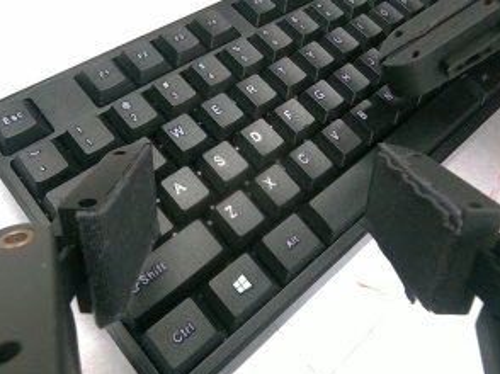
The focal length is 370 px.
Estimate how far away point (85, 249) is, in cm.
7.7
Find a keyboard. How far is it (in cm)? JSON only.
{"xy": [247, 87], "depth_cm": 15.4}
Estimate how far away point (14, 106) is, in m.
0.14
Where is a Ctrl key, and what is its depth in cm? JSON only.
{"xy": [181, 337], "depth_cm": 11.1}
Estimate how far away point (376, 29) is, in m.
0.18
